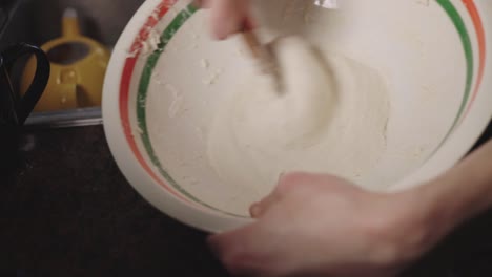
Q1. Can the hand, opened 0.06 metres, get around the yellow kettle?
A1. no

